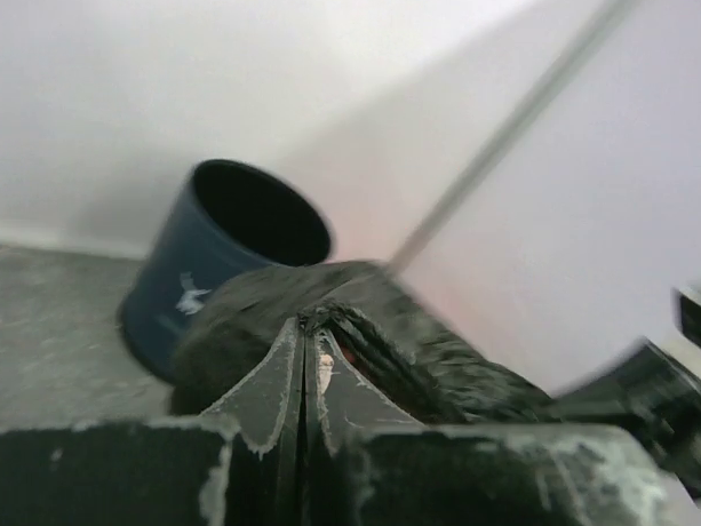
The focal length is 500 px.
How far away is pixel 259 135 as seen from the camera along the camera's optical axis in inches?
31.35

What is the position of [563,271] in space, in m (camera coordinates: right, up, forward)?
(0.386, -0.016, 0.932)

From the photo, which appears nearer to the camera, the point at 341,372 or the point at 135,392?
the point at 341,372

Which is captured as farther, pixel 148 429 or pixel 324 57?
pixel 324 57

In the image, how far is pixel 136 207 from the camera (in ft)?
2.58

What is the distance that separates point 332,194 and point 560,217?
429mm

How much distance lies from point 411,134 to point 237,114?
1.135 ft

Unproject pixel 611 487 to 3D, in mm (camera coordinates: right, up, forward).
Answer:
(16, -14, 32)

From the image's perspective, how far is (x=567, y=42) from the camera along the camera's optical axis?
948mm

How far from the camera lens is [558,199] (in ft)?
3.14

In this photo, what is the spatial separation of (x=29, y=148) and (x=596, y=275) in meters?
0.92

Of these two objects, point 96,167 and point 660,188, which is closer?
point 96,167

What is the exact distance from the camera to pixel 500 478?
0.03 m

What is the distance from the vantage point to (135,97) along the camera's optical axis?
0.66 meters

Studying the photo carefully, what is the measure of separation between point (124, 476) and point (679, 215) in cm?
94.5

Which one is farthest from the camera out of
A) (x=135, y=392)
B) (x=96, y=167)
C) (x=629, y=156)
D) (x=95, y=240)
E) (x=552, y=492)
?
(x=629, y=156)

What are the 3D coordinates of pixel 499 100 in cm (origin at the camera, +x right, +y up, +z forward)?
(28.5, 31.5, 98.0)

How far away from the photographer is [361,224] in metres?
1.07

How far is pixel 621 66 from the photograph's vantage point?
2.963 feet

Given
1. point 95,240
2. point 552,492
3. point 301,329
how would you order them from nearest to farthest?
point 552,492 < point 301,329 < point 95,240

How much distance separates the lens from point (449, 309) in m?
1.10

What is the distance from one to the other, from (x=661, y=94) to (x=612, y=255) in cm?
27.4

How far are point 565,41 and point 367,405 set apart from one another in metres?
1.04
